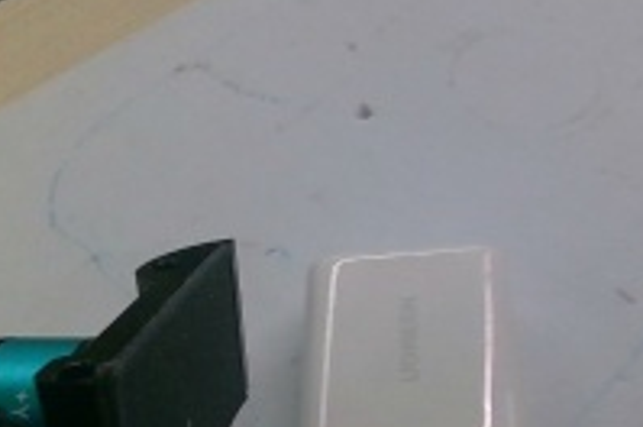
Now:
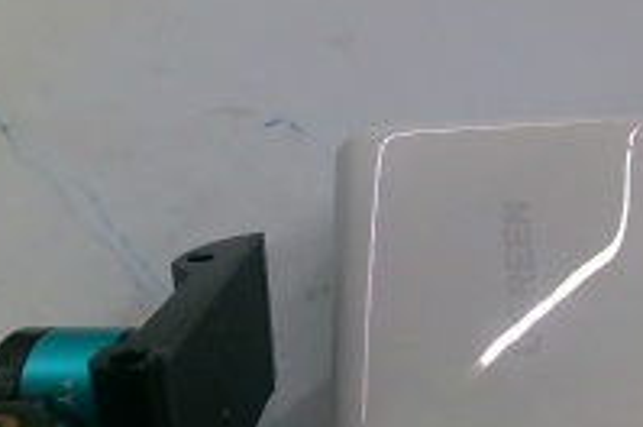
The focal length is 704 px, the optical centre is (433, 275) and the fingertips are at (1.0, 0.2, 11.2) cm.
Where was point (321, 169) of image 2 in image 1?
[300, 281]
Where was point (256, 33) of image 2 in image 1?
[261, 192]
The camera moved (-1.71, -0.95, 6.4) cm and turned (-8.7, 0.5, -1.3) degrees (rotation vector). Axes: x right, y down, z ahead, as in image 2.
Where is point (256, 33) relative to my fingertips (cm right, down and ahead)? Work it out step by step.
Same point in image 1: (261, 192)
Lens distortion: small
With the camera's turn undone = (261, 192) rotated by (8.7, -0.5, 1.3) degrees = (252, 76)
Shift in y = 76 - 33 = 43 px
Pixels from centre = 76 - 275 = -199 px
Depth = (focal length * move down - pixels from centre * move ahead) / shift = (704 * (-0.95) - (-199) * 6.4) / 43 = (-668.8 - (-1273.6)) / 43 = 604.8 / 43 = 14.1 cm
Right of the camera = (x - centre x) * depth / focal length = (256 - 433) * 14.1 / 704 = -3.5 cm
Down from the camera = (y - centre y) * depth / focal length = (33 - 275) * 14.1 / 704 = -4.8 cm
Offset = (right, down, depth) - fingertips = (-3.5, -4.8, 14.1) - (1.0, 0.2, 11.2) = (-4.5, -5.0, 2.9) cm
Would closing now pinch that exact spot? no
